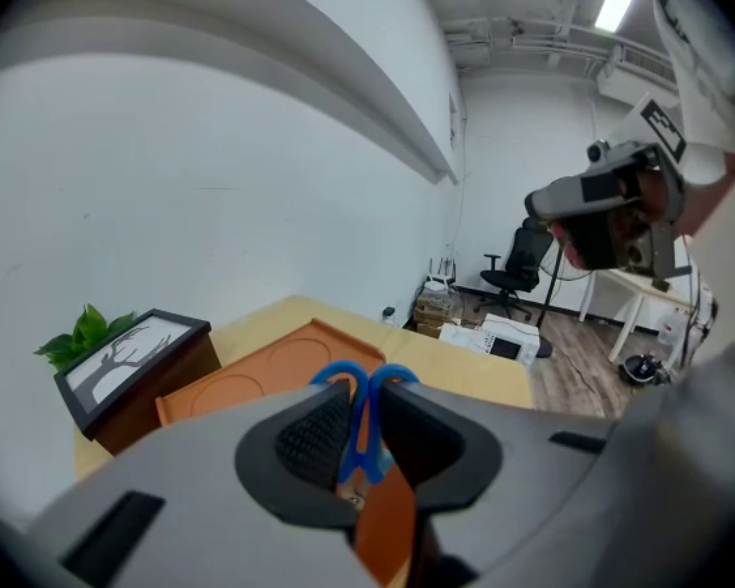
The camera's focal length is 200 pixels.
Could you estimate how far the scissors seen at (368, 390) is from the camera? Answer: About 109 mm from the camera.
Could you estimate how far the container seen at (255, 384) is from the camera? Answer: About 204 mm from the camera.
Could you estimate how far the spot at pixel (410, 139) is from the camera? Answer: About 1052 mm from the camera.
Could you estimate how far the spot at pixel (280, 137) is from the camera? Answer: About 410 mm from the camera.
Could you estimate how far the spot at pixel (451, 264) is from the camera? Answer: About 2112 mm from the camera.
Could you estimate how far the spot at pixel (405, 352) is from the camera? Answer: About 383 mm from the camera.
